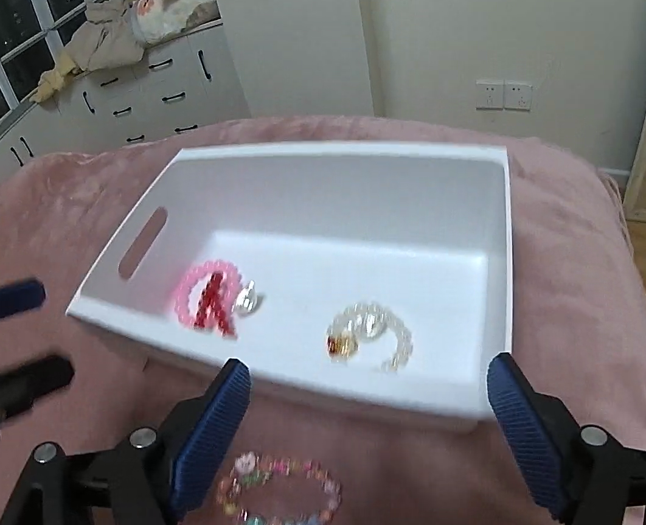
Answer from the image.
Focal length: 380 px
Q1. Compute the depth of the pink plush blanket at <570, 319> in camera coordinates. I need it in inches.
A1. About 8.8 in.

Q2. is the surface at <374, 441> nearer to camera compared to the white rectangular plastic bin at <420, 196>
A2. yes

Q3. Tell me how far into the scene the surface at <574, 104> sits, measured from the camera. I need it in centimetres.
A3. Estimated at 88.7 cm.

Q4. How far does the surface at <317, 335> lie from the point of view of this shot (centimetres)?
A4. Looks like 29.0 cm.

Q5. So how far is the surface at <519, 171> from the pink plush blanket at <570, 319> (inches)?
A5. About 7.3 in.

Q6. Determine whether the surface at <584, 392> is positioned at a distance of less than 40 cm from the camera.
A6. yes

